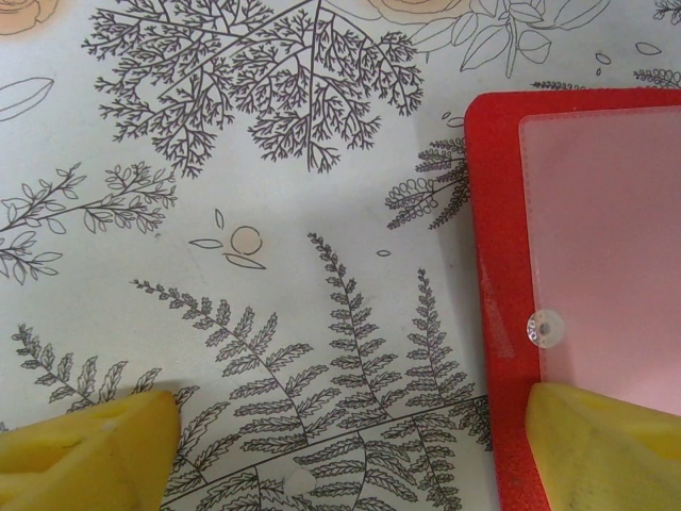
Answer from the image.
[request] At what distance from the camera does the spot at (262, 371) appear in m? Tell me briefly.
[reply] Looking through the camera, the spot at (262, 371) is about 0.098 m away.
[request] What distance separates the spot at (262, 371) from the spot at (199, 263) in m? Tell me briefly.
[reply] Taking depth into account, the spot at (262, 371) and the spot at (199, 263) are 0.030 m apart.
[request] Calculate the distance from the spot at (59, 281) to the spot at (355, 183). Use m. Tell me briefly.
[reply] From the spot at (59, 281) to the spot at (355, 183) it is 0.075 m.
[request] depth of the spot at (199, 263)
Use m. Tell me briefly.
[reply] The range from the camera to the spot at (199, 263) is 0.100 m.
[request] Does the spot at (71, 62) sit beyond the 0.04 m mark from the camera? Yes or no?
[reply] Yes
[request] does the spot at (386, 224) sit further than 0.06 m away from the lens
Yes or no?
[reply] Yes
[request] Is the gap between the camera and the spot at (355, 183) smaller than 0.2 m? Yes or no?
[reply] Yes
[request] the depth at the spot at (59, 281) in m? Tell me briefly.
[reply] The spot at (59, 281) has a depth from the camera of 0.098 m.
